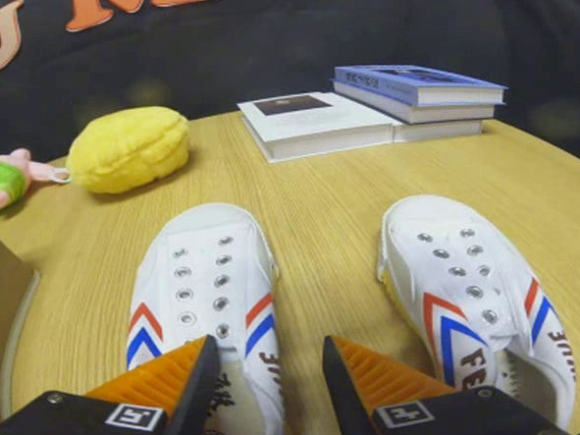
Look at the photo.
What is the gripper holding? Nothing, it's open
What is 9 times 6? Fifty-four
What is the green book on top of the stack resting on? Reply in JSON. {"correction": "the top book is blue, not green", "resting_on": "another book"}
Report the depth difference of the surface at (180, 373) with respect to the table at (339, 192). About -194 millimetres.
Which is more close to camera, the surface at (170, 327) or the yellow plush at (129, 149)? The surface at (170, 327).
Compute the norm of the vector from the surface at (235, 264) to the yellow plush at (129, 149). About 231 millimetres.
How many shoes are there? Two shoes
